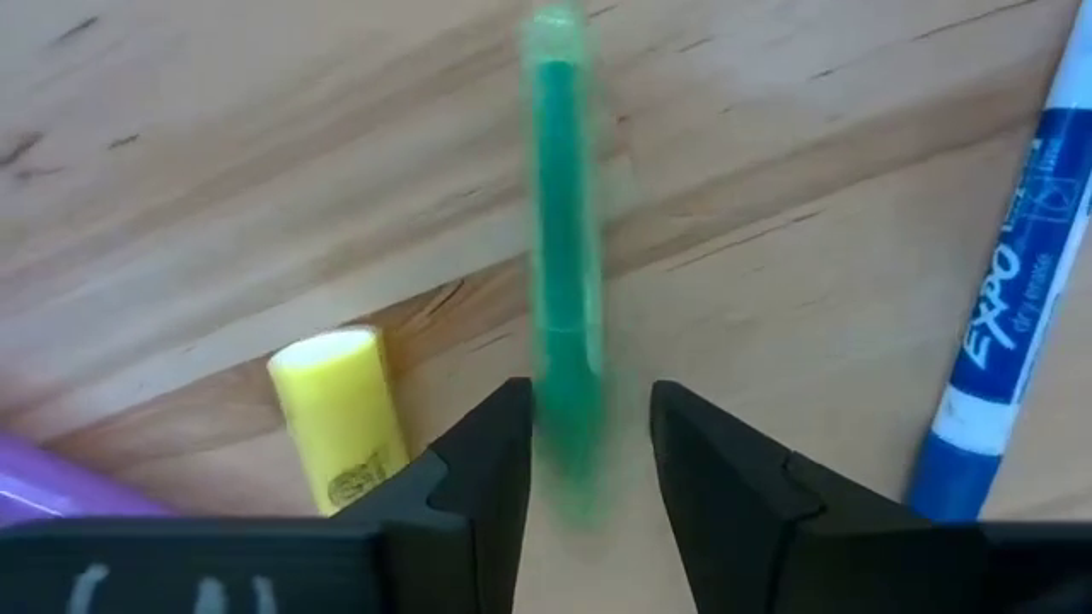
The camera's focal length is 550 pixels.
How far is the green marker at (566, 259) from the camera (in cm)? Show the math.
Real size ≈ 1.2 cm
Opposite edges: (534, 260), (599, 258)
Size in the image = √((599 − 534)² + (260 − 258)²) = 65 px
Distance = focal length × real size / size in the image = 550 × 1.2 / 65 = 10.2 cm
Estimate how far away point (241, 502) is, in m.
0.123
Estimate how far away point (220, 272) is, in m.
0.107
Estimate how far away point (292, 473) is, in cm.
12.0
